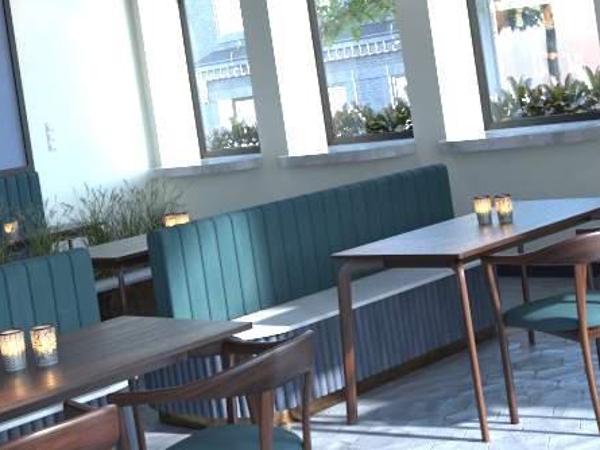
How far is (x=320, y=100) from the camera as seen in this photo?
999 cm

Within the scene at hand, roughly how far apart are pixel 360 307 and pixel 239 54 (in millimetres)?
5208

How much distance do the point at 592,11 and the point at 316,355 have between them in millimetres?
3836

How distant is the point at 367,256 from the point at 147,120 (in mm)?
6051

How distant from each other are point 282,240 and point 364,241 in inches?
24.5

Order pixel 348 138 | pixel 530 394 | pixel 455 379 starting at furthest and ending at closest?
pixel 348 138
pixel 455 379
pixel 530 394

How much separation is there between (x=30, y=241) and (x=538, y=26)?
12.6 feet

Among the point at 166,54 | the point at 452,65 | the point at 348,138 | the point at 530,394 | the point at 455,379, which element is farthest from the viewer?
the point at 166,54

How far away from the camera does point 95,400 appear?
15.3 feet

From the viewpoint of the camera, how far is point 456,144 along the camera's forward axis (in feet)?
26.9

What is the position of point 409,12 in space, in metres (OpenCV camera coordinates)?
(0.79, -1.54, 8.62)

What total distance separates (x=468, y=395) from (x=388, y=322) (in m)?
0.59

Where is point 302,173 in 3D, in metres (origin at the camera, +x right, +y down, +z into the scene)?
(0.02, -0.42, 9.64)

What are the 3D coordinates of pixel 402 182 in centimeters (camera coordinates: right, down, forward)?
(57, -24, 672)

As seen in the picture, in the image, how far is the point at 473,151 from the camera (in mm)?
8458

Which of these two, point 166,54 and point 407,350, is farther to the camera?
point 166,54

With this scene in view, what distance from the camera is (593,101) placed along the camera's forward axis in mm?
8306

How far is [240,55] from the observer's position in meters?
10.6

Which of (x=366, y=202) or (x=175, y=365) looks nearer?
(x=175, y=365)

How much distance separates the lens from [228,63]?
10.7 m

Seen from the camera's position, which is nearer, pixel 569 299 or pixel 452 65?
pixel 569 299

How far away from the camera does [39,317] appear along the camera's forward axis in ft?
16.3

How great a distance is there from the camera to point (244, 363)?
332 cm
